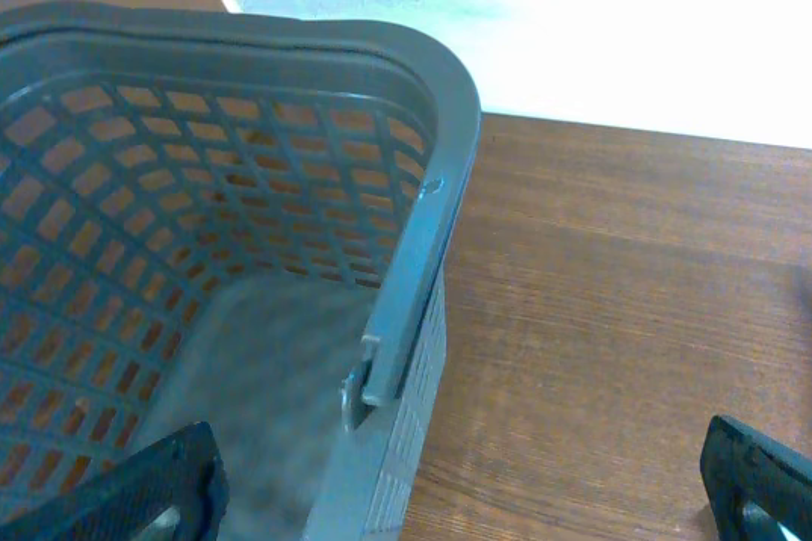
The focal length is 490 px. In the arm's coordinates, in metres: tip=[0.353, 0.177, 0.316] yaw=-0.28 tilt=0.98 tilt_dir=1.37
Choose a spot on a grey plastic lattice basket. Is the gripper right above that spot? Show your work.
Grey plastic lattice basket: at (135, 95)
Going straight down, the gripper lands at: (509, 526)
Error right in the picture ≈ -0.215 m
Error up in the picture ≈ 0.223 m
Picture right, in the arm's axes = (cos(yaw), sin(yaw)) = (cos(-0.28), sin(-0.28)) = (0.961, -0.276)
Picture up, in the arm's axes = (-sin(yaw), cos(yaw)) = (0.276, 0.961)
Move = error right * picture right + error up * picture up = -0.215 * (0.961, -0.276) + 0.223 * (0.276, 0.961) = (-0.145, 0.274) m
Goal = tip + move = (0.353, 0.177) + (-0.145, 0.274) = (0.208, 0.451) m
Distance to move = sqrt((-0.145)^2 + 0.274^2) = 0.310 m
Lined up (within 0.02 m)? 0.310 >= 0.02, so no
